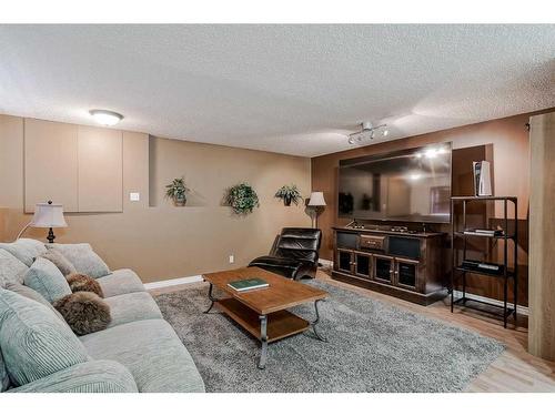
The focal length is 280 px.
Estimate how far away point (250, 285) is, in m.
2.574
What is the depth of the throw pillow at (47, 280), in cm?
169.7
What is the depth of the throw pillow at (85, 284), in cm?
208.1
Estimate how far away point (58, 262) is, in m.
2.229
